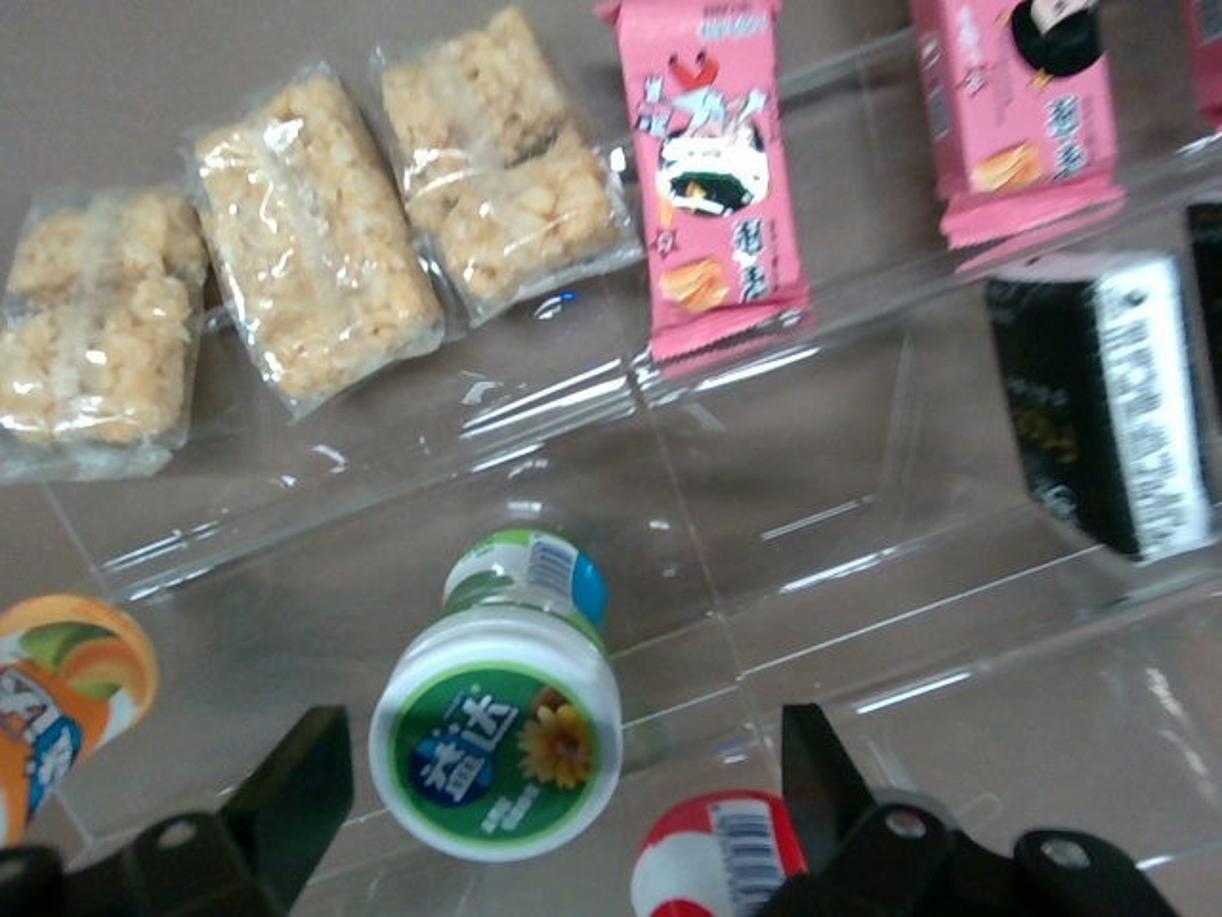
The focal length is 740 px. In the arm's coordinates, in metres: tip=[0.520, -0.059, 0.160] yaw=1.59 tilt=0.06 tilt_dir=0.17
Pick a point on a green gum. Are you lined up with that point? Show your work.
Green gum: at (501, 726)
Where the gripper would land: (573, 709)
Error right in the image ~ -0.016 m
Error up in the image ~ -0.003 m
Image right, in the arm's axes = (cos(yaw), sin(yaw)) = (cos(1.59), sin(1.59)) = (-0.019, 1.000)
Image up, in the arm's axes = (-sin(yaw), cos(yaw)) = (-1.000, -0.019)
Move = error right * image right + error up * image up = -0.016 * (-0.019, 1.000) + (-0.003) * (-1.000, -0.019) = (0.003, -0.016) m
Goal = tip + move = (0.520, -0.059) + (0.003, -0.016) = (0.523, -0.075) m
Distance to move = sqrt(0.003**2 + (-0.016)**2) = 0.016 m
Lined up (within 0.02 m)? 0.016 < 0.02, so yes
